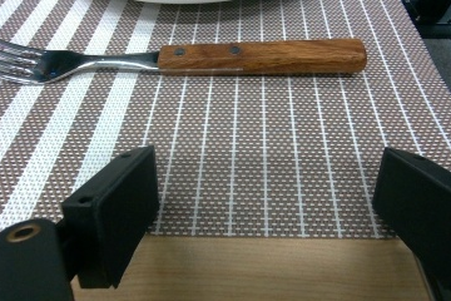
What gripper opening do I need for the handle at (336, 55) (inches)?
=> Around 0.6 in.
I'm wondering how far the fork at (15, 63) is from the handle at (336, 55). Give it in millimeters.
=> Around 160 mm.
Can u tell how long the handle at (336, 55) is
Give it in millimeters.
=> Around 97 mm.
